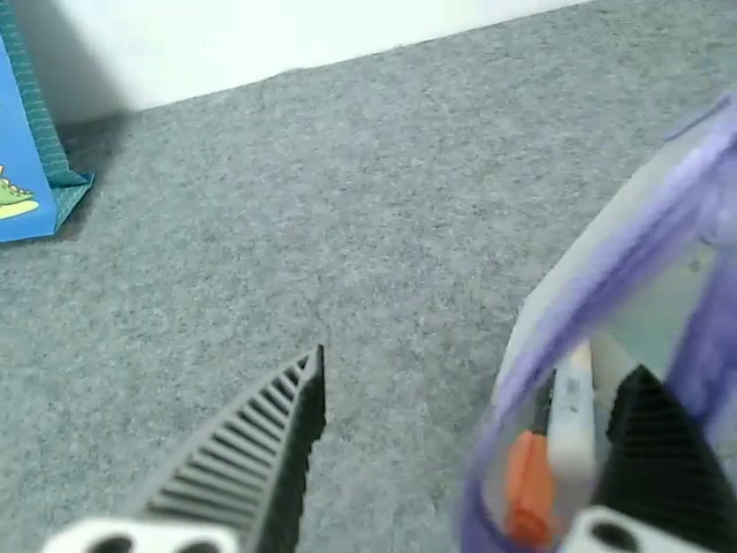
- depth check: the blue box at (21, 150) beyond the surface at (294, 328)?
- yes
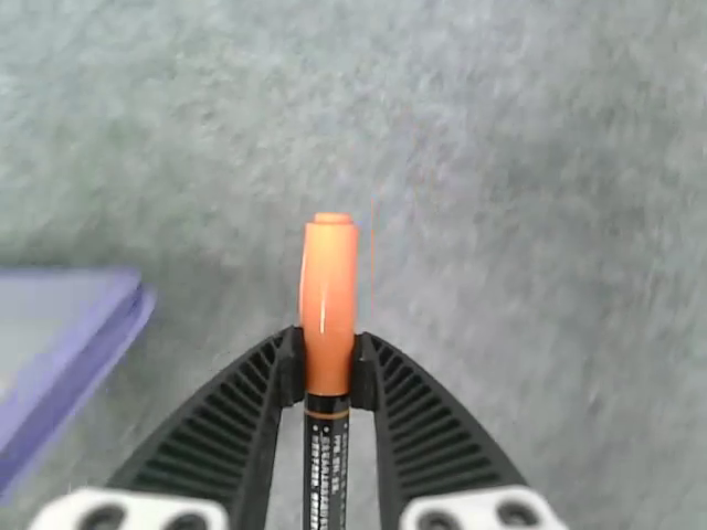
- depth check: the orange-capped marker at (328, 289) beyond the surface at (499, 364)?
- no
